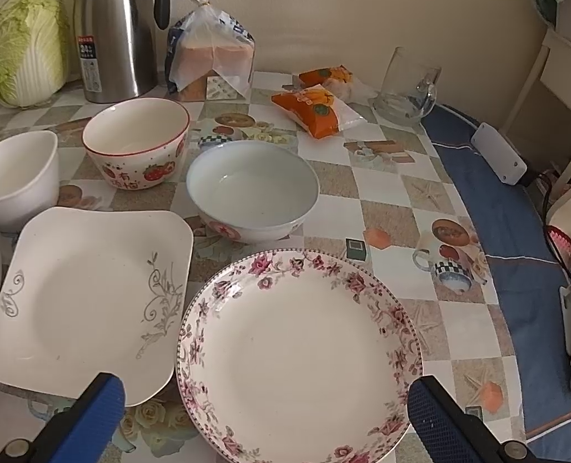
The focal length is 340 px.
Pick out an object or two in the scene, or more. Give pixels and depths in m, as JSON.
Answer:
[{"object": "square plate", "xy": [90, 302], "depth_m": 0.243}, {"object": "floral plate", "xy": [296, 363], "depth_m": 0.242}]

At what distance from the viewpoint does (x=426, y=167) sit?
17.87 inches

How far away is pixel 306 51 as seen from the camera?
0.563 metres

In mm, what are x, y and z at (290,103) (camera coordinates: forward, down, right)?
(450, -178, 8)

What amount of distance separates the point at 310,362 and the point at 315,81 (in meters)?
0.440

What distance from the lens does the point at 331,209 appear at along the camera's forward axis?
36.2cm

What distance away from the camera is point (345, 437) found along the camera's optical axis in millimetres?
206

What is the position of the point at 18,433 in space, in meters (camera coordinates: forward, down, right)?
(0.162, 0.145, -0.201)

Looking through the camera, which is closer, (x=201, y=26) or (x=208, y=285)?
(x=208, y=285)

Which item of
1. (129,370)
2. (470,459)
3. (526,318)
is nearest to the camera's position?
(470,459)

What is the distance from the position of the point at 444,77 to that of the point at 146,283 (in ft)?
2.109

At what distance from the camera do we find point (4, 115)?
42.1cm

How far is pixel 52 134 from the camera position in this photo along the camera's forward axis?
294mm

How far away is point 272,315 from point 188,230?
99 millimetres

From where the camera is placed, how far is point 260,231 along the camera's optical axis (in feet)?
0.851

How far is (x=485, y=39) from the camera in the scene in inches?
19.83

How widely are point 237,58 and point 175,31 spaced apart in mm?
101

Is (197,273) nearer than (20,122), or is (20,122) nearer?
(197,273)
